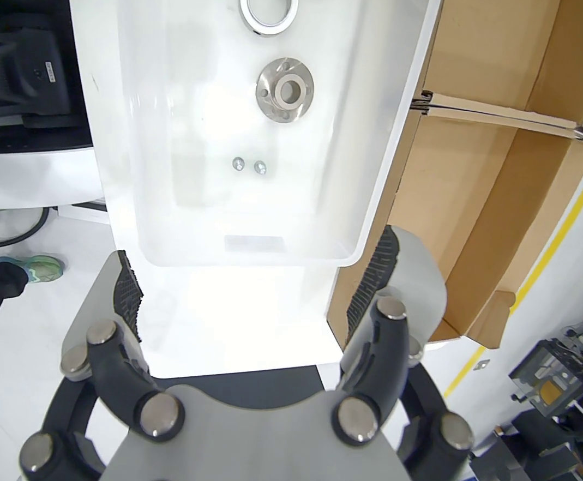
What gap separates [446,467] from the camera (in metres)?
0.063

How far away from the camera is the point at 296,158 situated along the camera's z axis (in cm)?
28.9

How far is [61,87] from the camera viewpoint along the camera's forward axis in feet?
1.534

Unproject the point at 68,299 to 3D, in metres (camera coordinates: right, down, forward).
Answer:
(-0.954, 0.255, 1.001)

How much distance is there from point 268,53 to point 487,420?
4184 millimetres

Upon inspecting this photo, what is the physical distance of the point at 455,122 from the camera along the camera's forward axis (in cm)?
31.8

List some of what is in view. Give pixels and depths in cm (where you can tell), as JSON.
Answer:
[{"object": "flanged hub", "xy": [283, 89], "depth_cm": 24.4}, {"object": "cardboard box", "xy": [471, 178], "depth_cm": 36.4}, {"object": "white tray", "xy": [144, 123]}]

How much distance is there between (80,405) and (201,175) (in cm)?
24.0

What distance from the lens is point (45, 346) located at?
43.08 inches

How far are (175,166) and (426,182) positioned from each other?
1.005 feet

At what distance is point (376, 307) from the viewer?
8.6cm

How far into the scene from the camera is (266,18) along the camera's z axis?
21.7 centimetres

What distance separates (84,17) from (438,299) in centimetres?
31.2

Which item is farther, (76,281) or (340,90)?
(76,281)

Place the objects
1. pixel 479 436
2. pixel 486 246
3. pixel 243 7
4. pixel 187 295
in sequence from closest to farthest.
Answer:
1. pixel 243 7
2. pixel 187 295
3. pixel 486 246
4. pixel 479 436

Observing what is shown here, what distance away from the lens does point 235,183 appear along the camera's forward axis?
287 millimetres

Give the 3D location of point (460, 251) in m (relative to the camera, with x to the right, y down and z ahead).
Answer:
(0.261, 0.017, 0.431)

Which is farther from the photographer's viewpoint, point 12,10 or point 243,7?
point 12,10
